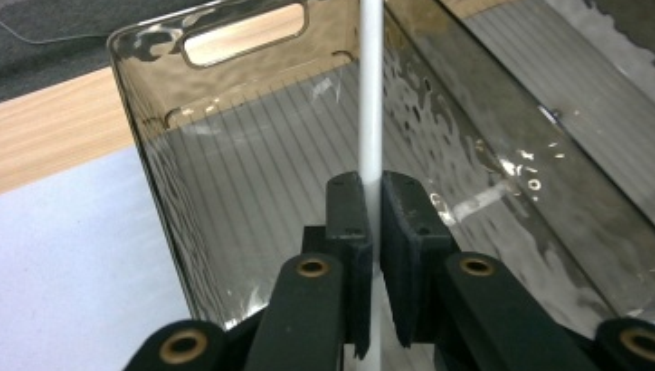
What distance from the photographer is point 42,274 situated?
23.9 centimetres

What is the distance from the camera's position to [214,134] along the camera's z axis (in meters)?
0.275

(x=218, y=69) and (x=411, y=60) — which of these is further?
(x=218, y=69)

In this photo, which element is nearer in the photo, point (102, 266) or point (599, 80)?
point (102, 266)

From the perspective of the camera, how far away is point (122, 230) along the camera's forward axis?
24.9 centimetres

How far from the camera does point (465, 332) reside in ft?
0.200

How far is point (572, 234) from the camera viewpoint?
0.216 m

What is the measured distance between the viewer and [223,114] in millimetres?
281

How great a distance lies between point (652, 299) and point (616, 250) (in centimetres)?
2.7

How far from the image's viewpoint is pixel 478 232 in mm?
228

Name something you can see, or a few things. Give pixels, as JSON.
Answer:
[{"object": "white chopstick", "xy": [371, 69]}]

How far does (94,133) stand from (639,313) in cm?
36.9

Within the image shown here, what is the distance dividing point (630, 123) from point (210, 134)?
30.4 cm

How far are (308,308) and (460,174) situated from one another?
183 millimetres

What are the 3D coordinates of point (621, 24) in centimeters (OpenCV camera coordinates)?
(22.3, -12.2, 28.6)

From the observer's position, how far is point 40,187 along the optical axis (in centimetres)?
26.3

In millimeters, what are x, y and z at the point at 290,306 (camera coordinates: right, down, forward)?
(-6, 19, 62)
